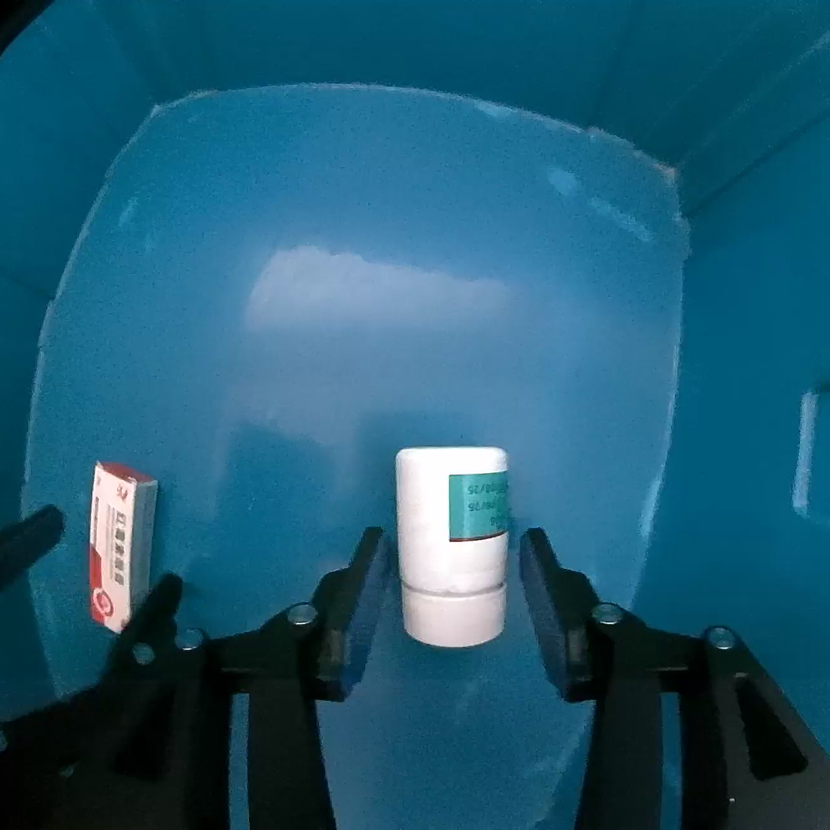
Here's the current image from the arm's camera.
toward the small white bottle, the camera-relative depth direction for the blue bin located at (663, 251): closer
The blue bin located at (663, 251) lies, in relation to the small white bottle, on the right side of it in the image.
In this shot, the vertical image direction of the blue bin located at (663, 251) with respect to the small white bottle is up.
